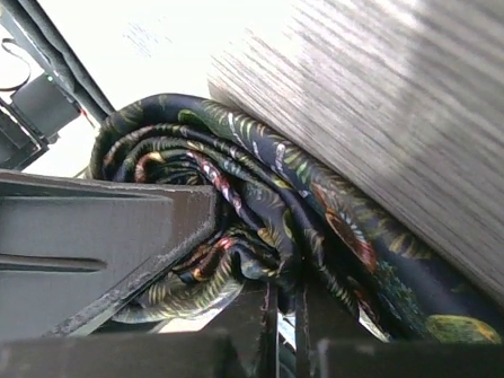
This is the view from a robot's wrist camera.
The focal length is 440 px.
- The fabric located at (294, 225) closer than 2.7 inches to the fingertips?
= Yes
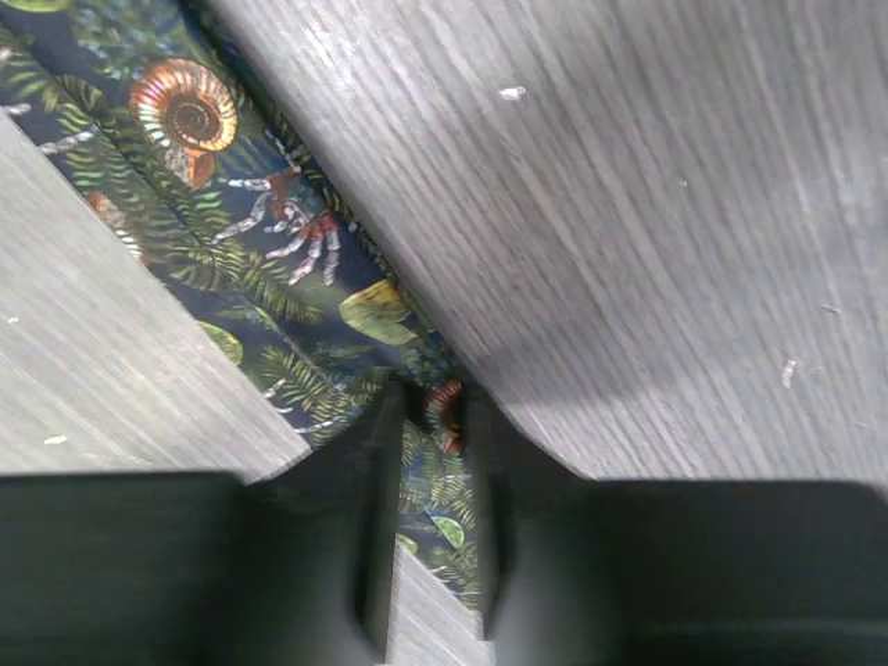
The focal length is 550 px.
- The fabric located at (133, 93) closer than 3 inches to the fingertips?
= No
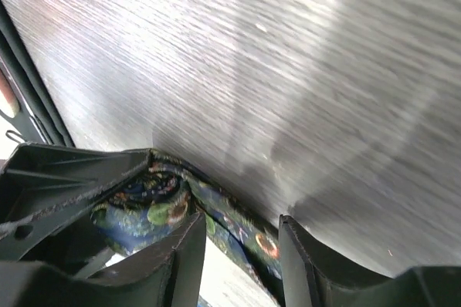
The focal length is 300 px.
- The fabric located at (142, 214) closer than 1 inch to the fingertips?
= No
